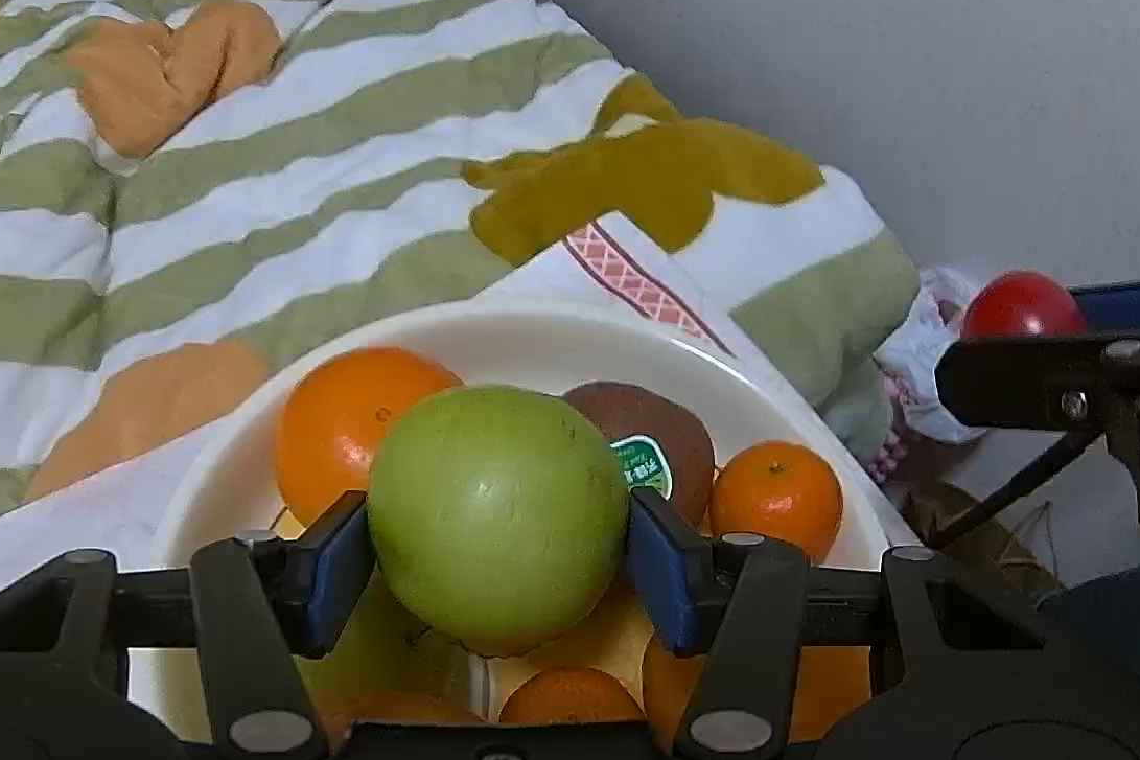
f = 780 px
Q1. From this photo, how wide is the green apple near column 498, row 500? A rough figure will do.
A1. 0.05 m

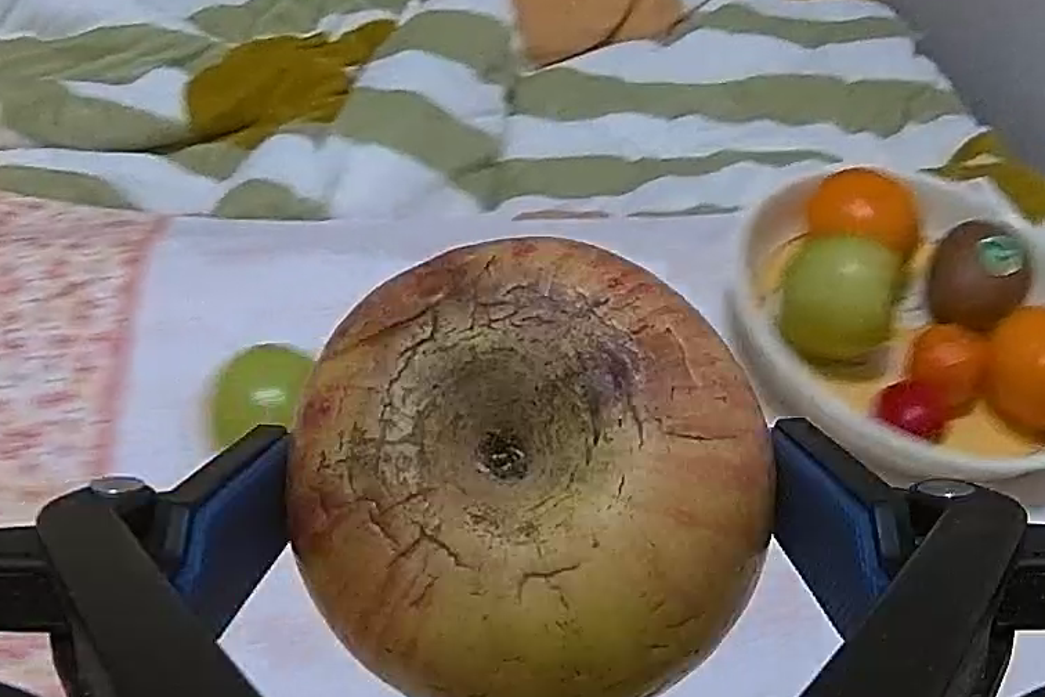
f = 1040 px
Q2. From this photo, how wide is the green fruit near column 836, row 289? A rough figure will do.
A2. 0.05 m

